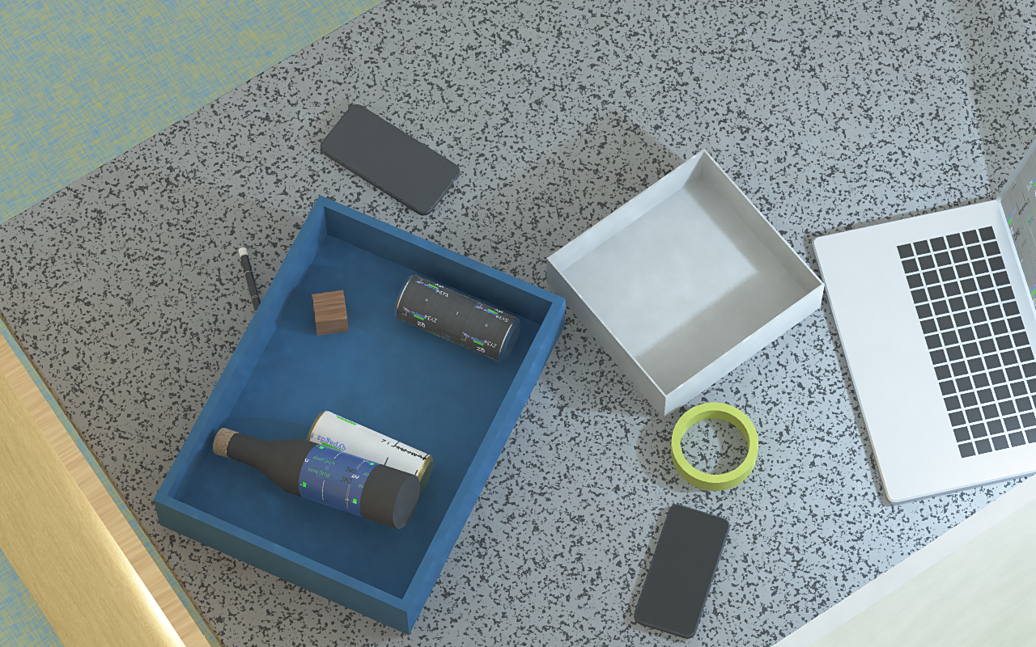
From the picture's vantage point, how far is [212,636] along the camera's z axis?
4.604m

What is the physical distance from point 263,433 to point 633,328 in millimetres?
427

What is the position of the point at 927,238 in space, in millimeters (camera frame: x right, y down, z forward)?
(460, -95, 3860)

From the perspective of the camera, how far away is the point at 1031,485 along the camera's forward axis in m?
3.398

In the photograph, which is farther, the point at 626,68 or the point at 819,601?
the point at 626,68

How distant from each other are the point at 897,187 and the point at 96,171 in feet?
2.983

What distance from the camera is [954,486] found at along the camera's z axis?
3.738 meters

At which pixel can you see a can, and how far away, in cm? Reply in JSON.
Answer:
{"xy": [456, 318], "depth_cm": 377.4}

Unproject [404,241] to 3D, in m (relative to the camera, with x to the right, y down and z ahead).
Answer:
(-0.125, -0.091, 3.793)

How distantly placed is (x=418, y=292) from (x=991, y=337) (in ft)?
2.089

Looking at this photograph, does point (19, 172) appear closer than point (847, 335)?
No

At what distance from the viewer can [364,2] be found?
500.3 centimetres

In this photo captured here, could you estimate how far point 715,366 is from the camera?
3756 millimetres

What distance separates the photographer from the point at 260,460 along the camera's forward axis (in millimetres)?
3701

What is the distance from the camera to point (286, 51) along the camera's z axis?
497.0cm

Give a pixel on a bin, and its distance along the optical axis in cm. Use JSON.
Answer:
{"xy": [684, 283], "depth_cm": 384.8}

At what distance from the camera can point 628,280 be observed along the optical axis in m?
3.849

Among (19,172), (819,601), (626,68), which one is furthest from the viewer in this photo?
(19,172)

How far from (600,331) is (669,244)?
0.148 meters
